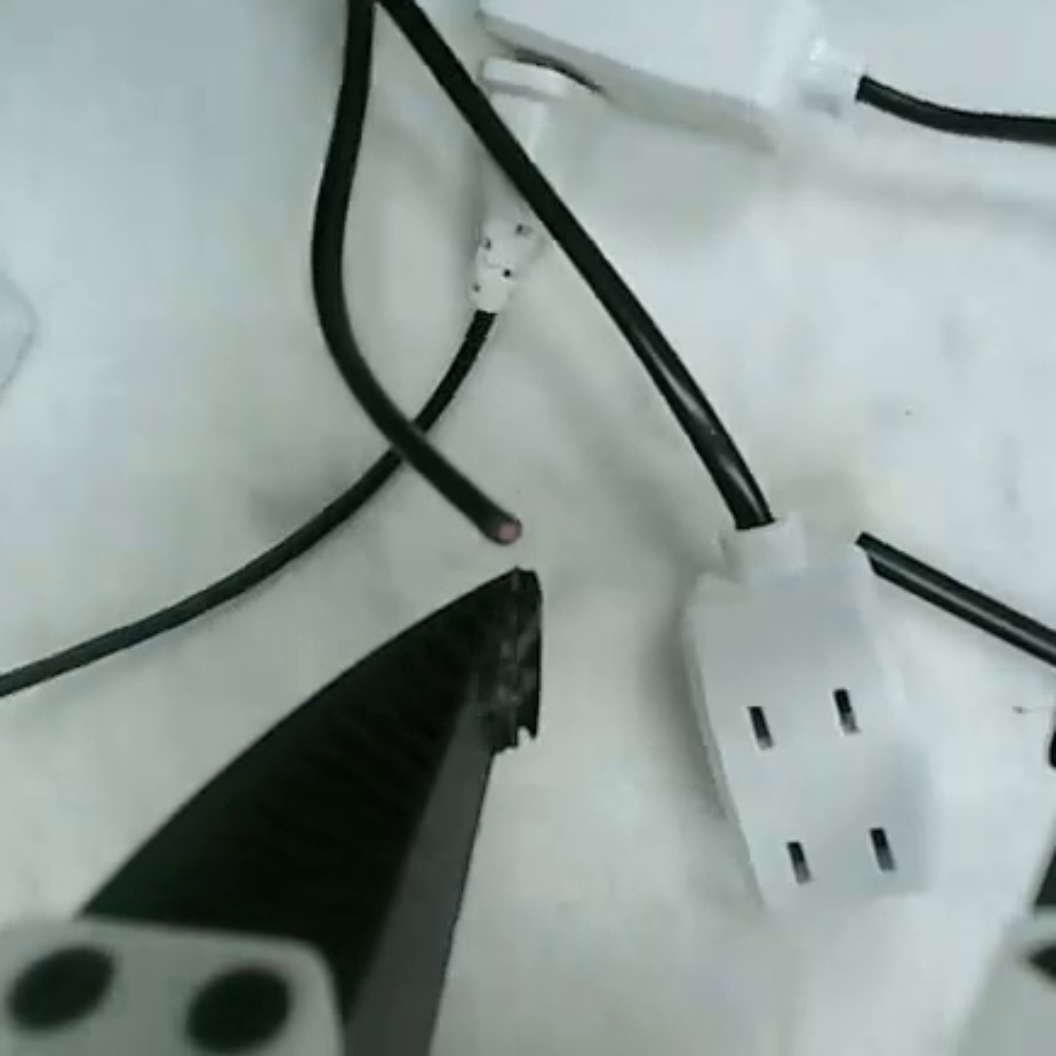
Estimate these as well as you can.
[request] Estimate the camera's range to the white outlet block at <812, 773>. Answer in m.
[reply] About 0.164 m
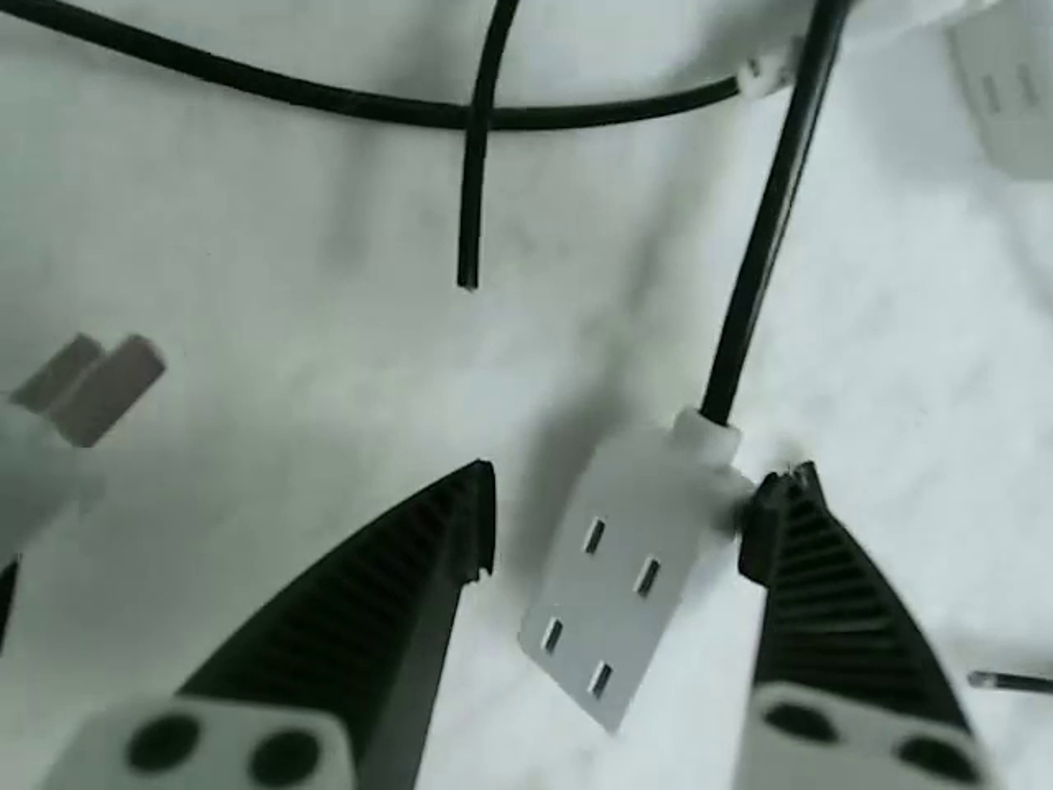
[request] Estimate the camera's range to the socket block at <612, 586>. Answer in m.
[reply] About 0.149 m
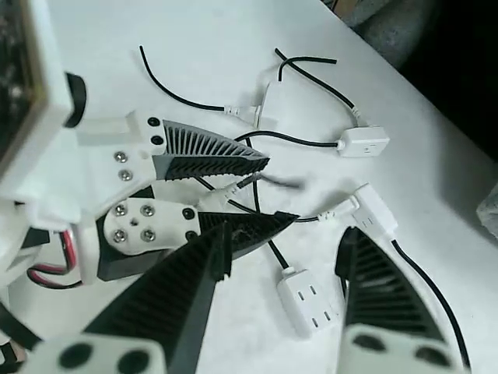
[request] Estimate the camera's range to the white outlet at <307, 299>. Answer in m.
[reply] About 0.290 m
